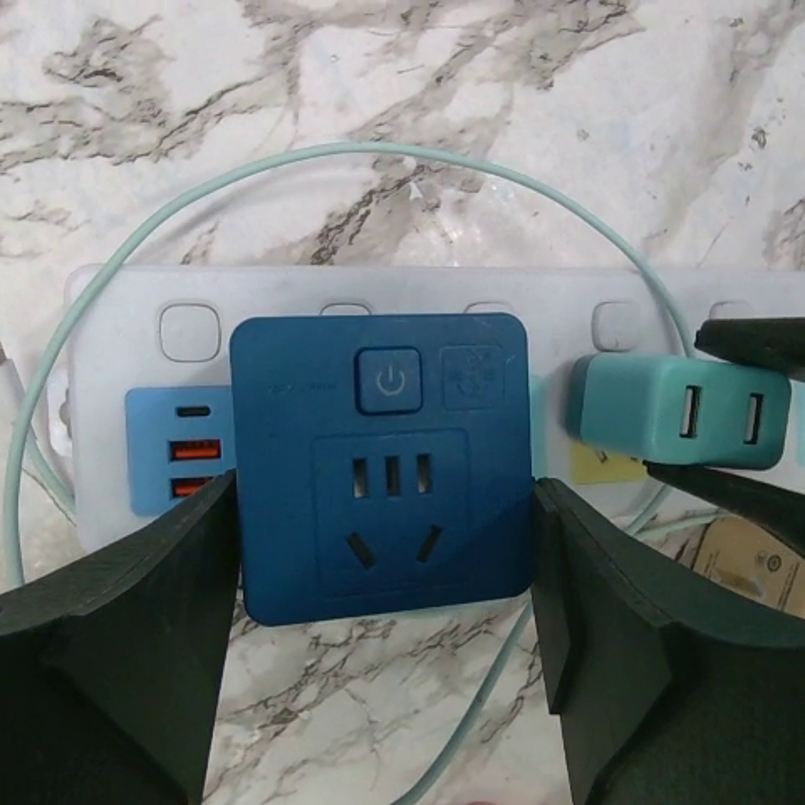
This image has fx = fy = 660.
In the image, the sideways direction toward the teal two-port plug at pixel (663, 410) for the gripper is right.
In the image, the dark blue cube adapter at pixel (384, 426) is, relative to the teal two-port plug, on the left.
